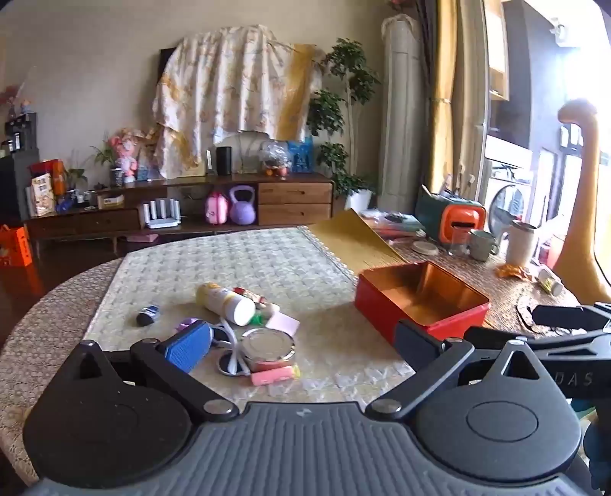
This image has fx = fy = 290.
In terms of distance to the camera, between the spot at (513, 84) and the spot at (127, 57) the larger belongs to the spot at (513, 84).
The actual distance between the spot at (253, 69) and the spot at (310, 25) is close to 2.0 ft.
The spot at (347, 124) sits 6.3 ft from the camera.
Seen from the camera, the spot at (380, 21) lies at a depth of 5.5 ft.
